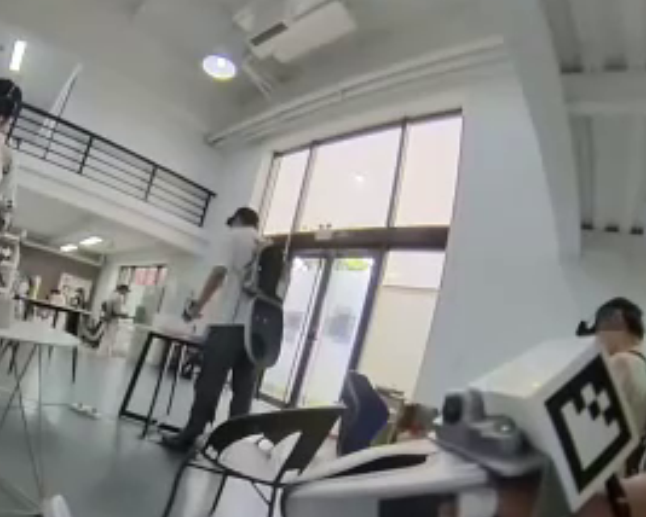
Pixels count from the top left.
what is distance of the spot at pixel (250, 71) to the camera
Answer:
about 221.9 inches
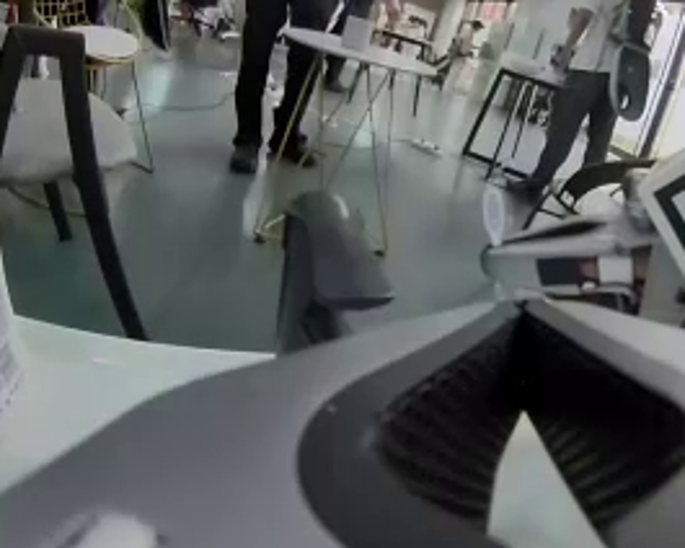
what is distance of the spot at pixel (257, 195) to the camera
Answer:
about 62.6 inches
